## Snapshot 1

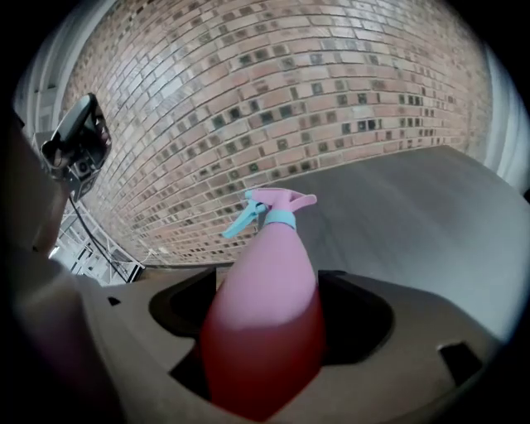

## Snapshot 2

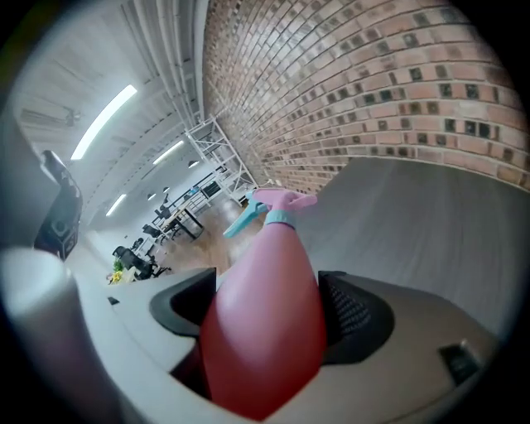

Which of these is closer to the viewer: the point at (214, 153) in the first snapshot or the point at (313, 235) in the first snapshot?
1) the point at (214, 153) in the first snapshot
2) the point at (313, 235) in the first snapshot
2
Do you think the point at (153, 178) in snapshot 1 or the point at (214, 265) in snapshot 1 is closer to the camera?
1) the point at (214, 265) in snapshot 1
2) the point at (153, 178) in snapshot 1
2
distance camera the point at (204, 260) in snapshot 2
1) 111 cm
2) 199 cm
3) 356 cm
2
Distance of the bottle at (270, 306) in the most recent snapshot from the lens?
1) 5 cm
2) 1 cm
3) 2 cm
1
